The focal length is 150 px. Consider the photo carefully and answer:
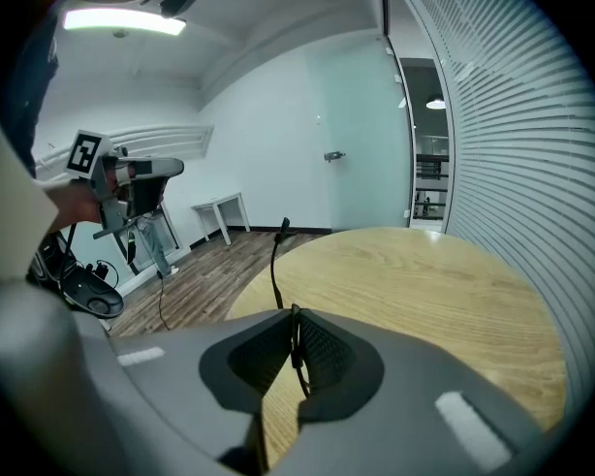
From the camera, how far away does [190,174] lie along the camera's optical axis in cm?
219.2

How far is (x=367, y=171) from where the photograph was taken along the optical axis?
1.346 m

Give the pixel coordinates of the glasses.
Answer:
[283, 227]

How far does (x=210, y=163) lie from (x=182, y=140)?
679 mm

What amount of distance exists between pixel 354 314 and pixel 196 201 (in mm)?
3046

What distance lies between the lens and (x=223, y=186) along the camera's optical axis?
2447 mm

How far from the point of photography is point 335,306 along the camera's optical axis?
0.669ft

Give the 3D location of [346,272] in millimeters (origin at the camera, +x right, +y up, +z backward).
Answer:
(92, -66, -265)

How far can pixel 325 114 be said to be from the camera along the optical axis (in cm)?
125.1

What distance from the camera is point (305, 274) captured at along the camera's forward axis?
0.281 m

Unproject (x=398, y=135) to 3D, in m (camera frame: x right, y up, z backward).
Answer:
(0.950, 0.960, -1.046)

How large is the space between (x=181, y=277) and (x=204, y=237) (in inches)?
45.58

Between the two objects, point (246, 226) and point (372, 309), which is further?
point (246, 226)

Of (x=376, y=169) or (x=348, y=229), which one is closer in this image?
(x=376, y=169)

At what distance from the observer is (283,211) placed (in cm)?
211.0

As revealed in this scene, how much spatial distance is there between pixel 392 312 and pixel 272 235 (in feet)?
7.218

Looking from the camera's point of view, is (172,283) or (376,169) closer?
(376,169)

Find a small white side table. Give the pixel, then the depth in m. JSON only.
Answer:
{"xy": [216, 203], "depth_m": 1.972}

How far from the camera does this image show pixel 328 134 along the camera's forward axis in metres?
1.336
